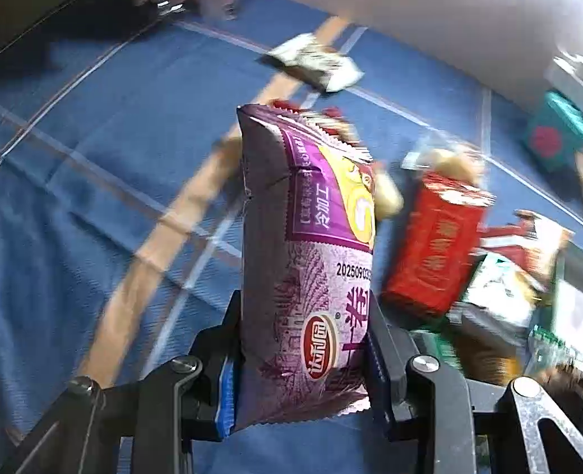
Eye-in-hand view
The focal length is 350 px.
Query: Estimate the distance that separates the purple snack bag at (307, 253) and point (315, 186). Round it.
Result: 2 cm
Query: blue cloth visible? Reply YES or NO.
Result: YES
